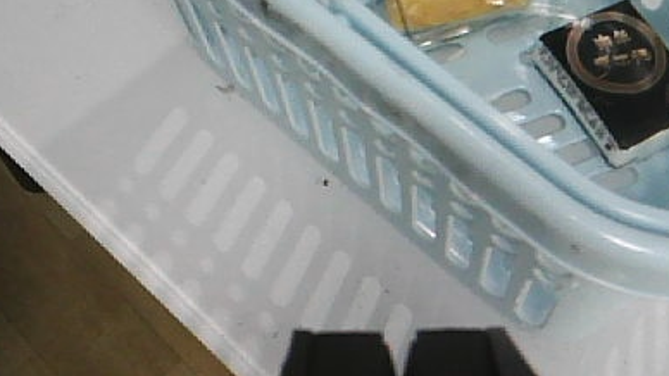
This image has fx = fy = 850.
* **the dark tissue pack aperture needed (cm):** 7.5
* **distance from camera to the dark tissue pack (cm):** 41.1
